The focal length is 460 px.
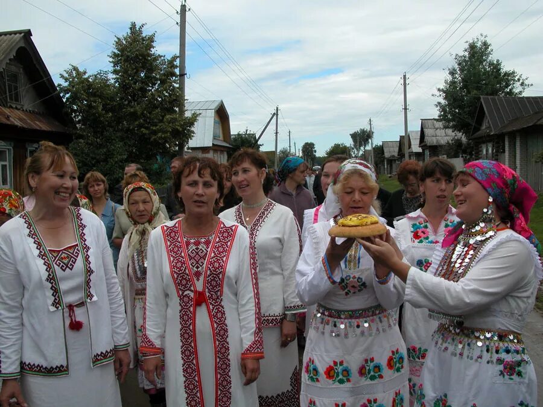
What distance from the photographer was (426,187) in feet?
13.0

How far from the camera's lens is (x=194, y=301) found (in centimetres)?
262

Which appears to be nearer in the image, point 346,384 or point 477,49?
point 346,384

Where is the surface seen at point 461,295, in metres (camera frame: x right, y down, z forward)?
(0.92, 0.45, 2.22)

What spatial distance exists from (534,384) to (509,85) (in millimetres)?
38372

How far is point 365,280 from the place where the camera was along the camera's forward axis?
267cm

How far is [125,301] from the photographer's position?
4012mm

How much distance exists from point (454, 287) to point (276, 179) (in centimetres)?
493

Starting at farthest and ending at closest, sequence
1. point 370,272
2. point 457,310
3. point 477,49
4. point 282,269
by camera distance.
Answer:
point 477,49
point 282,269
point 370,272
point 457,310

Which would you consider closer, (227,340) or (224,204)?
(227,340)

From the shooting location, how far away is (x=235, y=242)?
2.75 m

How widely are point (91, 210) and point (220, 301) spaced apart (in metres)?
3.31

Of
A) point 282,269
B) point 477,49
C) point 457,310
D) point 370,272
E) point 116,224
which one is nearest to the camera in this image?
point 457,310

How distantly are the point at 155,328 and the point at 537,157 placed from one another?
21.3 metres

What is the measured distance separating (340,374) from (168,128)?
18.3 m

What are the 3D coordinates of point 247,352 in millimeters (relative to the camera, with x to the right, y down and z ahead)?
(-137, 854, 2621)

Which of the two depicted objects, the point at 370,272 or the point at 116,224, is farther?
the point at 116,224

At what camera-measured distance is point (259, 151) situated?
3957mm

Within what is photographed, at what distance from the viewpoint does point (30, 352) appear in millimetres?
2525

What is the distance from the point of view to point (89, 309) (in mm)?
2654

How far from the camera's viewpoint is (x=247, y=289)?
2717mm

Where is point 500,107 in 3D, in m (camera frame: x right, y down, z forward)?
(14.72, -6.17, 29.42)

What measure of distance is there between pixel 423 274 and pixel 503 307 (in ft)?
1.41
